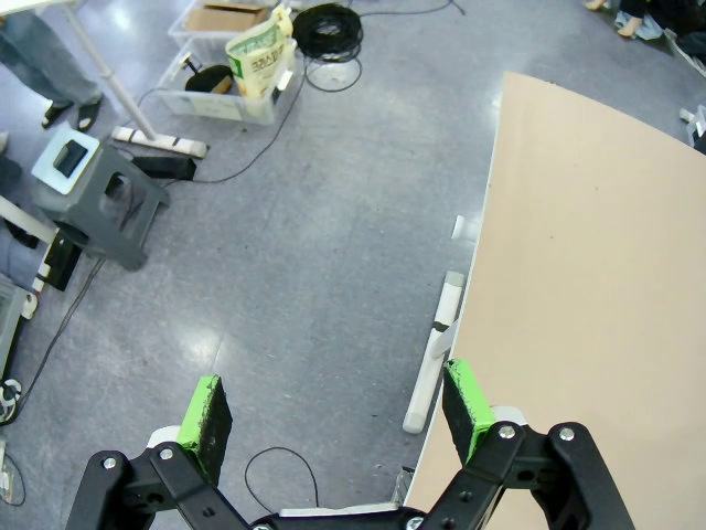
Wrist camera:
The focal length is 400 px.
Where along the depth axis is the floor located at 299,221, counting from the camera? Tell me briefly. In this image, the depth of the floor located at 299,221 is roughly 1.45 m.
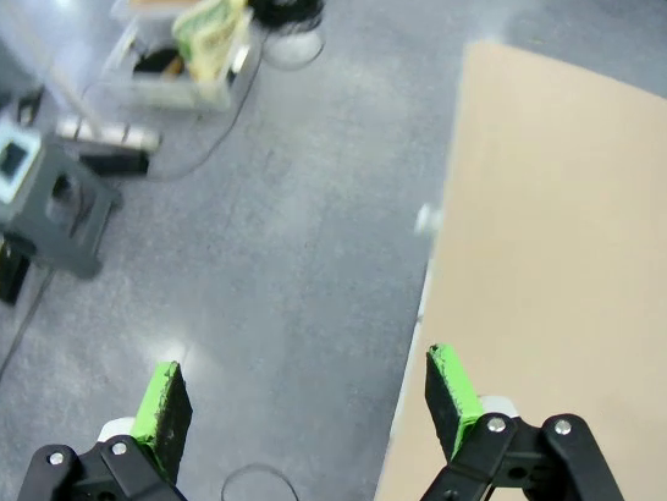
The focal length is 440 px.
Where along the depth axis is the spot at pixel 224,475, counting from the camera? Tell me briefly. In this image, the depth of the spot at pixel 224,475 is roughly 1.23 m.
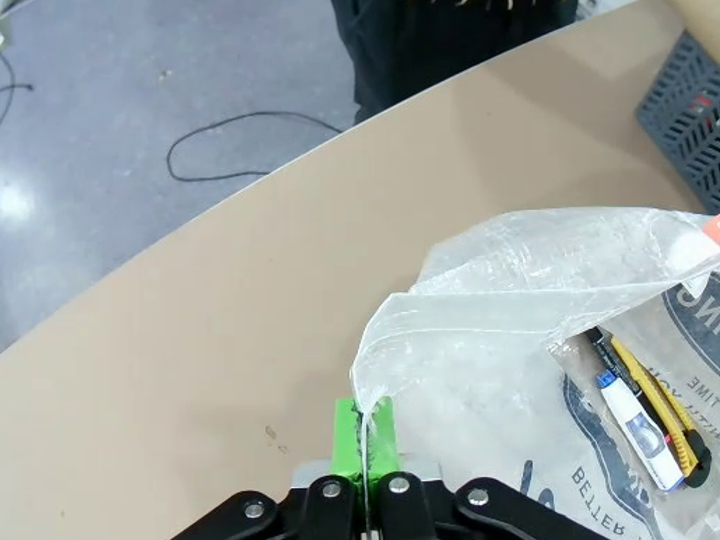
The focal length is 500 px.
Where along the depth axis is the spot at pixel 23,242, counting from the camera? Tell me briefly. In this image, the depth of the spot at pixel 23,242 is roughly 1.39 m.
